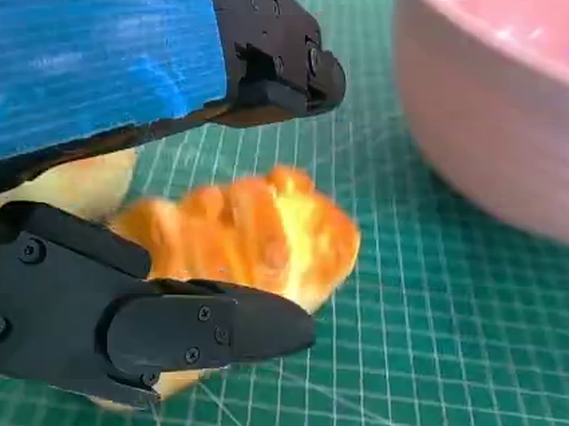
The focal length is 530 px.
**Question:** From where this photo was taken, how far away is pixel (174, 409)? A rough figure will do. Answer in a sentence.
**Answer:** It's about 7 inches away.

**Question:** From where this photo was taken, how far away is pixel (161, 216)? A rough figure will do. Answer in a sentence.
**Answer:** It's about 6 inches away.

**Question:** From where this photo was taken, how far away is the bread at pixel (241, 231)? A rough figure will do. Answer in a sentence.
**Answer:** It's about 6 inches away.

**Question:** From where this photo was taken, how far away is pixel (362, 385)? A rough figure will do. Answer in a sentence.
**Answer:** It's about 7 inches away.

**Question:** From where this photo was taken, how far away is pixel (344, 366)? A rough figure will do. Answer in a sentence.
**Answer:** It's about 7 inches away.

